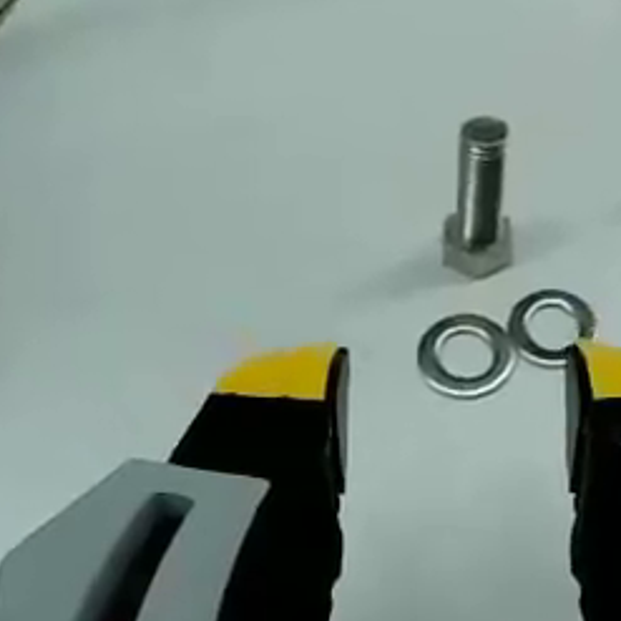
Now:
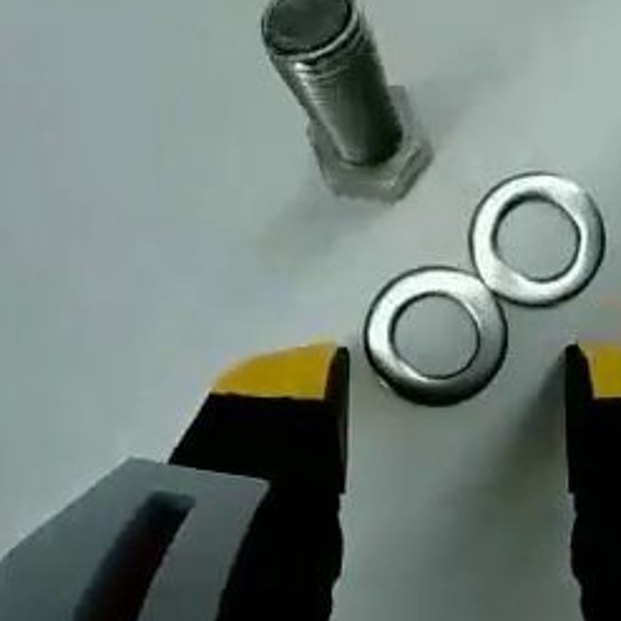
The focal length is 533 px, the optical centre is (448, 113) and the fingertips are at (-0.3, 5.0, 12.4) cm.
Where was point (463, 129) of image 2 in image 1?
[535, 260]
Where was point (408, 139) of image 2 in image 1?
[501, 243]
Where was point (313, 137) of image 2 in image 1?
[453, 207]
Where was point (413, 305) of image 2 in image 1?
[460, 334]
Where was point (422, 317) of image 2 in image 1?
[462, 344]
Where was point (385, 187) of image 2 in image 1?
[475, 265]
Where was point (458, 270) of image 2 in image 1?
[498, 326]
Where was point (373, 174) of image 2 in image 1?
[472, 252]
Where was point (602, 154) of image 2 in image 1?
[615, 300]
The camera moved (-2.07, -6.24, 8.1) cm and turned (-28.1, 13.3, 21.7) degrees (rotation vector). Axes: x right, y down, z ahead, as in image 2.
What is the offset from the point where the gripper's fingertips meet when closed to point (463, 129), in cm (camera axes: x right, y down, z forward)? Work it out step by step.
In image 1: (535, 260)
Lens distortion: small
Without the rotation = (535, 260) rotated by (28.1, -13.3, -21.7) degrees = (408, -21)
Parallax in y = -21 - 129 = -150 px
Pixels from centre = -21 - 113 = -134 px
Depth = (focal length × move down - pixels from centre × move ahead) / parallax = (533 × (-6.24) - (-134) × 8.1) / (-150) = (-3325.92 - (-1085.4)) / (-150) = -2240.52 / (-150) = 14.9 cm
Right of the camera = (x - centre x) × depth / focal length = (463 - 448) × 14.9 / 533 = 0.4 cm
Down from the camera = (y - centre y) × depth / focal length = (129 - 113) × 14.9 / 533 = 0.4 cm
Offset = (right, down, depth) - fingertips = (0.4, 0.4, 14.9) - (-0.3, 5.0, 12.4) = (0.7, -4.6, 2.5) cm
Between the fingers? no
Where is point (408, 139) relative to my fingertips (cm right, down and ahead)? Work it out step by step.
In image 1: (501, 243)
Lens distortion: small
Without the rotation = (501, 243) rotated by (28.1, -13.3, -21.7) degrees = (371, -24)
Parallax in y = -24 - 139 = -163 px
Pixels from centre = -24 - 113 = -137 px
Depth = (focal length × move down - pixels from centre × move ahead) / parallax = (533 × (-6.24) - (-137) × 8.1) / (-163) = (-3325.92 - (-1109.7)) / (-163) = -2216.22 / (-163) = 13.6 cm
Right of the camera = (x - centre x) × depth / focal length = (408 - 448) × 13.6 / 533 = -1.0 cm
Down from the camera = (y - centre y) × depth / focal length = (139 - 113) × 13.6 / 533 = 0.7 cm
Offset = (right, down, depth) - fingertips = (-1.0, 0.7, 13.6) - (-0.3, 5.0, 12.4) = (-0.7, -4.3, 1.2) cm
Between the fingers? no
